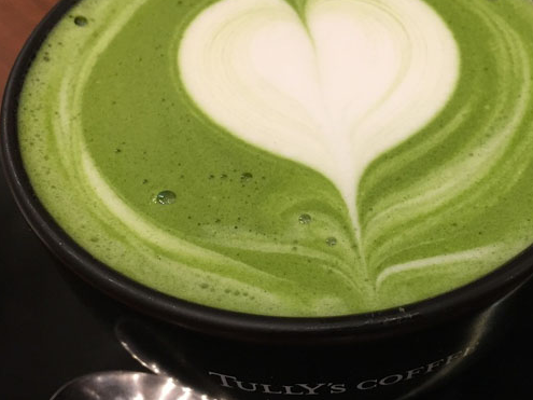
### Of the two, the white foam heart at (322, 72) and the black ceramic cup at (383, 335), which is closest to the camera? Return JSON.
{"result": "black ceramic cup"}

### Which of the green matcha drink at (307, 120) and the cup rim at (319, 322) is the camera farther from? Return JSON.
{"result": "green matcha drink"}

